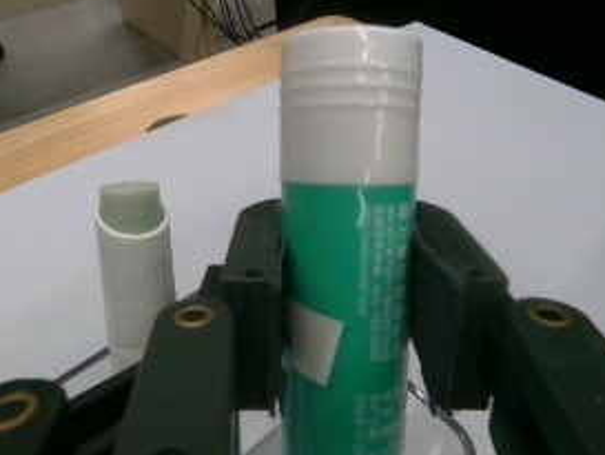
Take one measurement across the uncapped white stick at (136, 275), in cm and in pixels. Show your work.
Actual size ≈ 1.2 cm
Endpoints: (102, 278), (172, 272)
Size in the image = √((172 − 102)² + (278 − 272)²) = 70 px
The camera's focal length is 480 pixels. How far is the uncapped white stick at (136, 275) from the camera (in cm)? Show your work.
Distance = focal length × actual size ÷ size in the image = 480 × 1.2 ÷ 70 = 8.2 cm
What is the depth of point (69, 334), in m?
0.211
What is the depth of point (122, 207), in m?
0.080
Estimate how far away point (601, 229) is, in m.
0.262
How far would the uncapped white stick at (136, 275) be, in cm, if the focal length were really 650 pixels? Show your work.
Distance = focal length × actual size ÷ size in the image = 650 × 1.2 ÷ 70 = 11.1 cm
